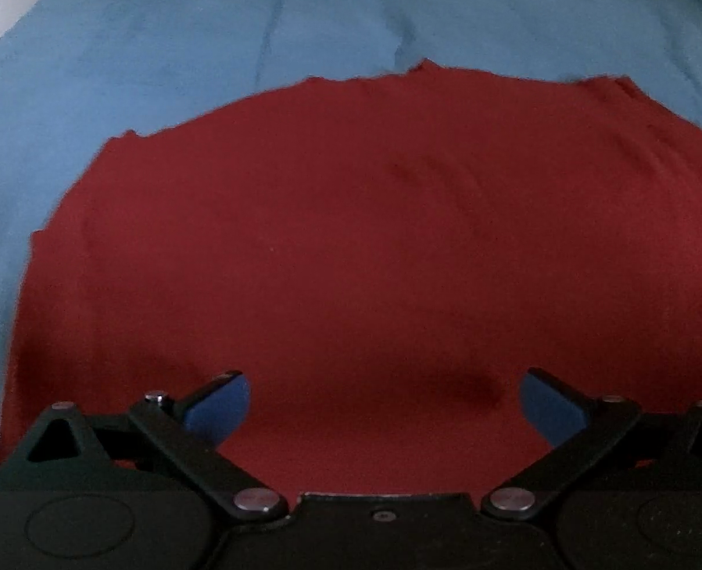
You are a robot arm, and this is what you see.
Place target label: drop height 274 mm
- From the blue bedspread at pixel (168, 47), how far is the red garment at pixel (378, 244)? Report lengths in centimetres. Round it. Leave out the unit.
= 31
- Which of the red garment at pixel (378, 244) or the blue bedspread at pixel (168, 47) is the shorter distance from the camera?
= red garment
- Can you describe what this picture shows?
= A black gripper with blue pads on its open fingers is over a piece of dark red fabric spread out on a blue cloth.
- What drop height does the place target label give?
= 274 mm
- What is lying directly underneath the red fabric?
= A blue cloth
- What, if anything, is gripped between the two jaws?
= Nothing
